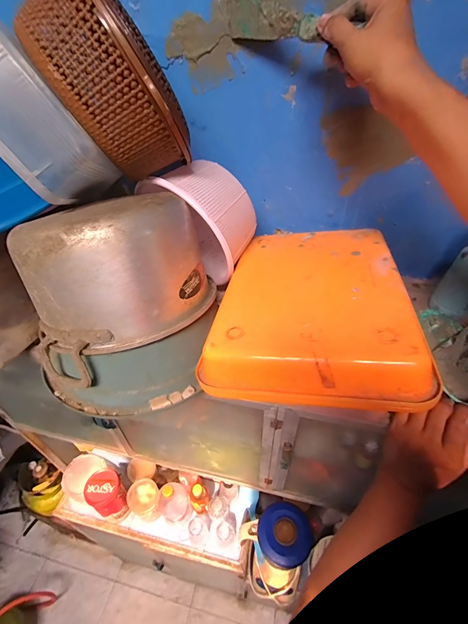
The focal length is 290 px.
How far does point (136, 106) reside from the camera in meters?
0.32

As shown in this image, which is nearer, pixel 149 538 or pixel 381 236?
pixel 381 236

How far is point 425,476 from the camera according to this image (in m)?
0.35

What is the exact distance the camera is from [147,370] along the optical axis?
37.5 cm

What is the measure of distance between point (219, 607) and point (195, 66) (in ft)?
6.69

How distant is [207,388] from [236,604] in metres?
1.70

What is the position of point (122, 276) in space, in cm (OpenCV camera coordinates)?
(-12.3, -3.9, 32.4)

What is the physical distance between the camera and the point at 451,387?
428mm

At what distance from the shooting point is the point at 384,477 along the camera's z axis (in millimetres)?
388

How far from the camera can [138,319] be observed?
1.153 ft

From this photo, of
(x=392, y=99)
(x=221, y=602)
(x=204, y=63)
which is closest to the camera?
(x=392, y=99)

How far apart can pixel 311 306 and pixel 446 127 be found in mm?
216

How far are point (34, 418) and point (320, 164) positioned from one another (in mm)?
848

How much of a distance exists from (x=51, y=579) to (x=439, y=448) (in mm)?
2156

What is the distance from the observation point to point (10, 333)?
44.4 cm

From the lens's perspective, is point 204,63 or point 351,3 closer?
point 351,3

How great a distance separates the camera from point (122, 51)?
286 millimetres

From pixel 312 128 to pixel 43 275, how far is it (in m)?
0.43

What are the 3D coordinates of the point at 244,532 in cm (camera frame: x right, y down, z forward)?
(2.8, 59.9, 80.2)

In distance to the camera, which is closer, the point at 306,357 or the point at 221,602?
the point at 306,357

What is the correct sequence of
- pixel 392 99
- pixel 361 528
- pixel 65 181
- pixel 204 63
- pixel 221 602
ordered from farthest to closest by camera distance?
pixel 221 602 > pixel 204 63 > pixel 361 528 > pixel 65 181 > pixel 392 99

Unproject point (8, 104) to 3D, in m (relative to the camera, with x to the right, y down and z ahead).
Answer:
(-0.221, -0.203, 0.289)

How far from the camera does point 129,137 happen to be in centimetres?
34.0
